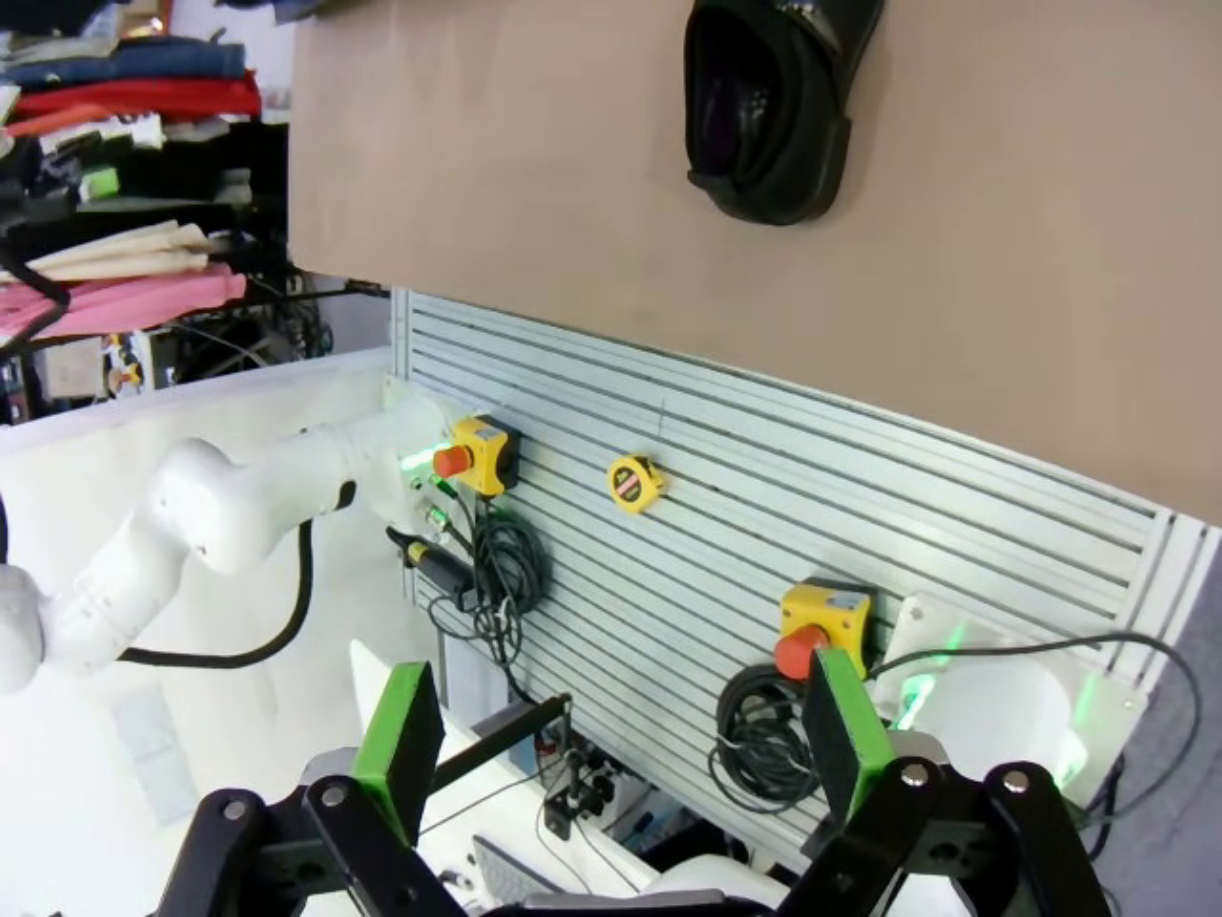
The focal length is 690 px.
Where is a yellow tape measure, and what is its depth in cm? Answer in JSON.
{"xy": [634, 484], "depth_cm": 73.7}
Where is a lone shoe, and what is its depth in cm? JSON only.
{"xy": [774, 98], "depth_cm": 33.4}
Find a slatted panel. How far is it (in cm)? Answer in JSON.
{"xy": [764, 497], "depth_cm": 65.5}
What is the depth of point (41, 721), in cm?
147.3
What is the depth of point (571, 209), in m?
0.54
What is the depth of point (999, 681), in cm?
50.1
